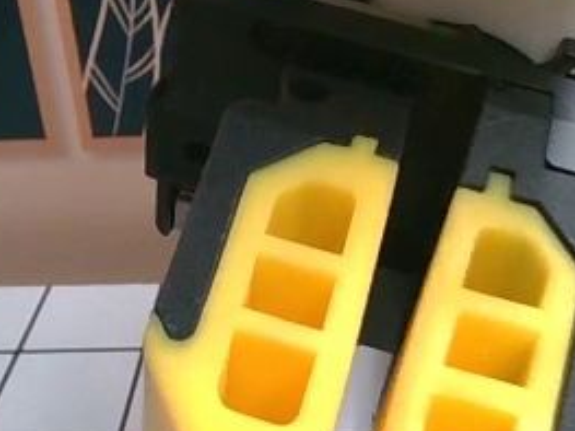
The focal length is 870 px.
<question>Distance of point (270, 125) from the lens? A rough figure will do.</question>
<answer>12 centimetres from the camera.</answer>
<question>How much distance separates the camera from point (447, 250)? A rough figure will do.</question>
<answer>12 centimetres from the camera.</answer>
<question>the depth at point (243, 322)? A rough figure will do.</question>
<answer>Approximately 11 centimetres.</answer>
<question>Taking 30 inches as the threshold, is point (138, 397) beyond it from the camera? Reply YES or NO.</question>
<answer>NO</answer>
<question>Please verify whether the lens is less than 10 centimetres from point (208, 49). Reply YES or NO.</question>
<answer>NO</answer>
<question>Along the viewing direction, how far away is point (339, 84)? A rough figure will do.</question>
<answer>I'd say 13 centimetres.</answer>
